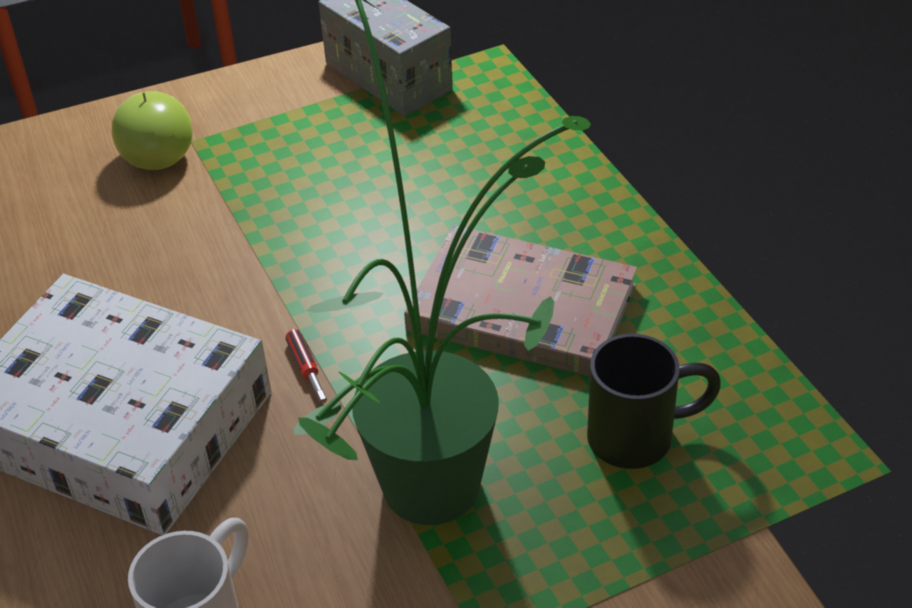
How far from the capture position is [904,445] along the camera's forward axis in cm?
226.3

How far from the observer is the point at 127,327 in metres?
1.151

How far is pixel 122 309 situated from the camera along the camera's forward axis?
116.6 centimetres

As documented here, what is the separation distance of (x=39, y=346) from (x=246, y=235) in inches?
9.71

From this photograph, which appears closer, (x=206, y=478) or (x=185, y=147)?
(x=206, y=478)

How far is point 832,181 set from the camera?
272.4 centimetres

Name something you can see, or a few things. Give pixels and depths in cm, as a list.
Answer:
- mug (189, 569): 101.6 cm
- book (520, 290): 122.6 cm

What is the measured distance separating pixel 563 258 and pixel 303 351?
0.794 ft

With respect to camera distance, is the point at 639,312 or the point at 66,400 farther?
the point at 639,312

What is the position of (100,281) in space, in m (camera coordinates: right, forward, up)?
(-0.318, 1.283, 0.020)

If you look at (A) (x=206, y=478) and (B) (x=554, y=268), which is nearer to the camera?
(A) (x=206, y=478)

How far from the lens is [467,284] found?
1.233m

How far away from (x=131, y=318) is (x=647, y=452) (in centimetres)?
42.5

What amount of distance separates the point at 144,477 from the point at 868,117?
215.7 cm

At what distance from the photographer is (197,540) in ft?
3.250

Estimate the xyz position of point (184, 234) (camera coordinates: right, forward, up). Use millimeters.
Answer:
(-251, 1324, 64)

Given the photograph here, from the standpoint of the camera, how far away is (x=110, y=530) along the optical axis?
1.086 meters

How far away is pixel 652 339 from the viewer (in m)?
1.096
